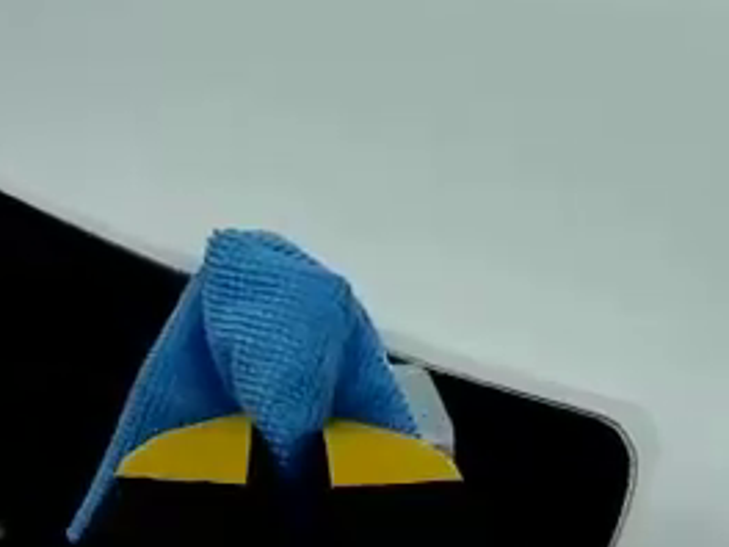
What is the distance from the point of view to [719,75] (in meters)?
0.166

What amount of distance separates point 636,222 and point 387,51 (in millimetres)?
90

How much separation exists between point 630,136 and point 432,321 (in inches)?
3.25

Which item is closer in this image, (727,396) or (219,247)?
(219,247)

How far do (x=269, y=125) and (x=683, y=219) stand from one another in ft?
0.414

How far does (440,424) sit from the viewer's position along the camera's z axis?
133 mm

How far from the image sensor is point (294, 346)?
0.104 metres

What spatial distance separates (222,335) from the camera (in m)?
0.104

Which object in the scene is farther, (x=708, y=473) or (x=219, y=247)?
(x=708, y=473)

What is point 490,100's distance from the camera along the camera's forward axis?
163mm

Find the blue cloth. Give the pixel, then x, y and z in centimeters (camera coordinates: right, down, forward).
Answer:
(266,332), at (-1.7, 1.1, 10.4)

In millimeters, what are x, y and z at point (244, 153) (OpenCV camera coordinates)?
(-34, -34, 158)

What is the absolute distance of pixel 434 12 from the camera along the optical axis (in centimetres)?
17.0

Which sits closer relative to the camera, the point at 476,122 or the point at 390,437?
the point at 390,437

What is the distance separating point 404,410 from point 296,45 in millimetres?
113

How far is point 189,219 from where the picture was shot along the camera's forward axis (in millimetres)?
153

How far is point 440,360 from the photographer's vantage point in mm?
144

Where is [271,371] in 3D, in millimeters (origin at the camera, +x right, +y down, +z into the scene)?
(-16, 18, 102)
